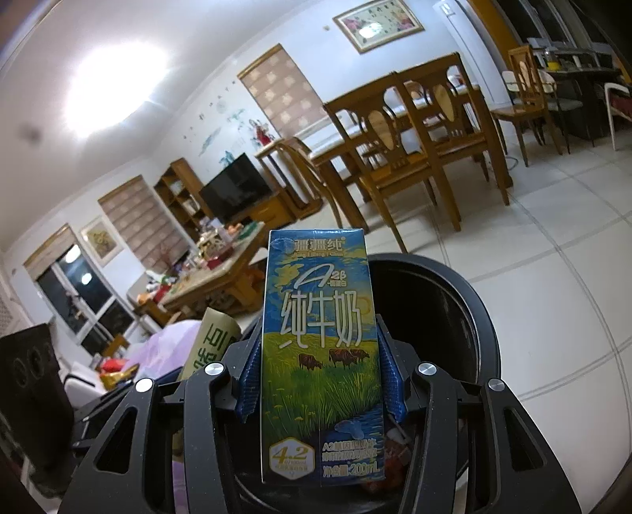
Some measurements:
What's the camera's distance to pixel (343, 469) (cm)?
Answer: 8
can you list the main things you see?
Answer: there's a milk carton, a black bin, wooden chairs and tables, a tv, a shelf, window blinds and framed pictures.
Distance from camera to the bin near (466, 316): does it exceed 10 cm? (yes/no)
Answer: yes
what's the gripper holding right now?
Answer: a blue and green milk carton
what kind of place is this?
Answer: it's a lived-in room in a home, with white walls and a pale tiled floor.
